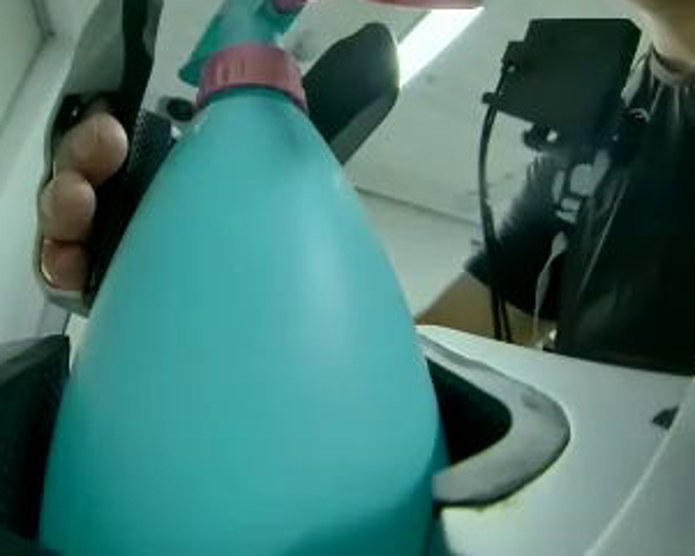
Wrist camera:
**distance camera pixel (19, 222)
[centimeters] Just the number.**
141.5

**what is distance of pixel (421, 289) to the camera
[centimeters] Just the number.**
368.1

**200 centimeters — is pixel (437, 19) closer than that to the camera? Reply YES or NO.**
YES

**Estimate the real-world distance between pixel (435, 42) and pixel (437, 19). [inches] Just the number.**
5.2

